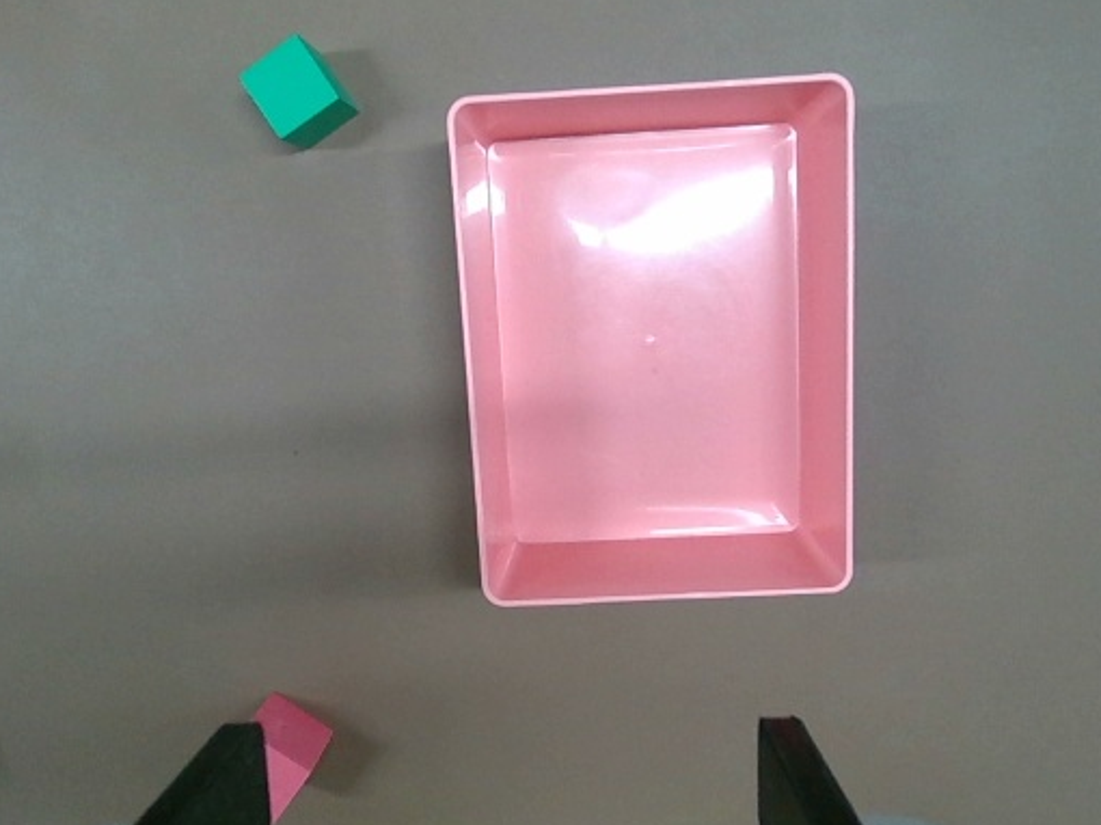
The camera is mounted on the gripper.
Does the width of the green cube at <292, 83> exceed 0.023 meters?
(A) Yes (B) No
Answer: A
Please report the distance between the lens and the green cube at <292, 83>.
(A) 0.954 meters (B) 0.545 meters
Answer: B
